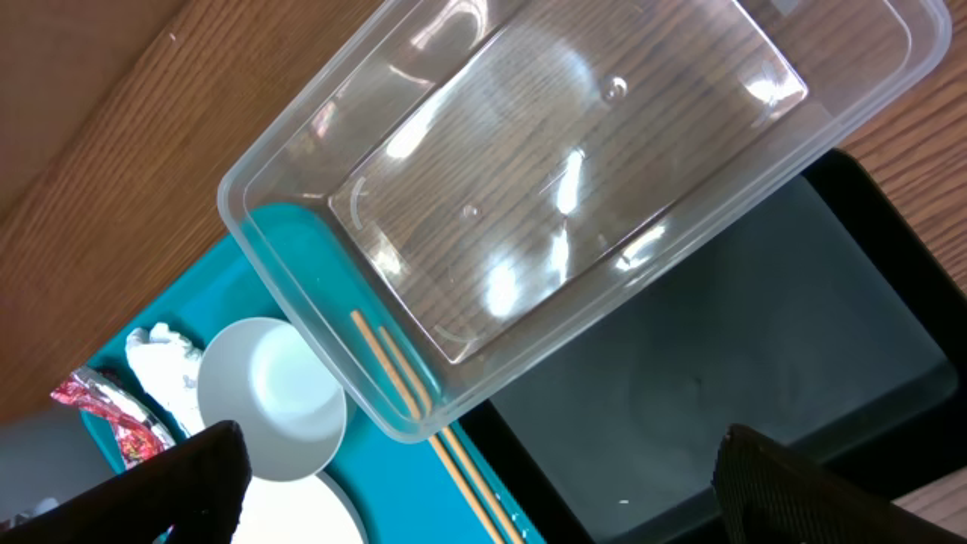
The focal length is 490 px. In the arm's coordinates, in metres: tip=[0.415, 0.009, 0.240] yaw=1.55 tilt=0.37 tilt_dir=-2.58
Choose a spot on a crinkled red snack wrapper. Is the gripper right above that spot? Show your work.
Crinkled red snack wrapper: pixel (85, 392)
Going straight down, the gripper lands at: (556, 279)
Offset right in the picture ≈ -0.374 m
Offset up in the picture ≈ -0.100 m
Picture right, in the arm's axes = (cos(yaw), sin(yaw)) = (cos(1.55), sin(1.55)) = (0.021, 1.000)
Picture up, in the arm's axes = (-sin(yaw), cos(yaw)) = (-1.000, 0.021)
Move = offset right * picture right + offset up * picture up = -0.374 * (0.021, 1.000) + (-0.100) * (-1.000, 0.021) = (0.092, -0.376) m
New position = tip + move = (0.415, 0.009) + (0.092, -0.376) = (0.507, -0.367) m
Distance to move = sqrt(0.092^2 + (-0.376)^2) = 0.387 m
Lined up (within 0.02 m)? 0.387 >= 0.02, so no
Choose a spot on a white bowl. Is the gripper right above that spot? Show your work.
White bowl: pixel (269, 387)
Going straight down, the gripper lands at: (556, 279)
Offset right in the picture ≈ -0.218 m
Offset up in the picture ≈ -0.091 m
Picture right, in the arm's axes = (cos(yaw), sin(yaw)) = (cos(1.55), sin(1.55)) = (0.021, 1.000)
Picture up, in the arm's axes = (-sin(yaw), cos(yaw)) = (-1.000, 0.021)
Move = offset right * picture right + offset up * picture up = -0.218 * (0.021, 1.000) + (-0.091) * (-1.000, 0.021) = (0.086, -0.220) m
New position = tip + move = (0.415, 0.009) + (0.086, -0.220) = (0.501, -0.211) m
Distance to move = sqrt(0.086^2 + (-0.220)^2) = 0.236 m
Lined up (within 0.02 m)? 0.236 >= 0.02, so no
